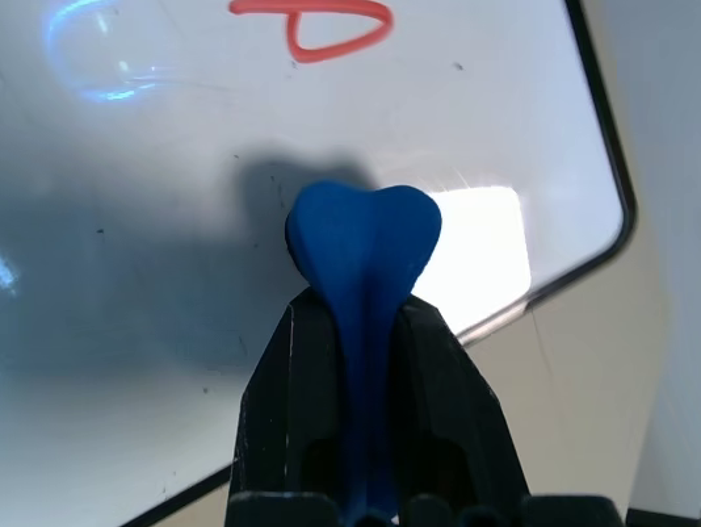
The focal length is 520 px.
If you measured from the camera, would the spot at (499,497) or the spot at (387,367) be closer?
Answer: Should be the spot at (499,497).
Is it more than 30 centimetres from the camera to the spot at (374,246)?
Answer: No.
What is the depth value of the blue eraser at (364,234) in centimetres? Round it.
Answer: That's 12 centimetres.
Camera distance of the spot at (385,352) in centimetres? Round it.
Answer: Roughly 11 centimetres from the viewpoint.
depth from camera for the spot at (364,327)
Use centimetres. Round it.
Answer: Roughly 11 centimetres from the viewpoint.
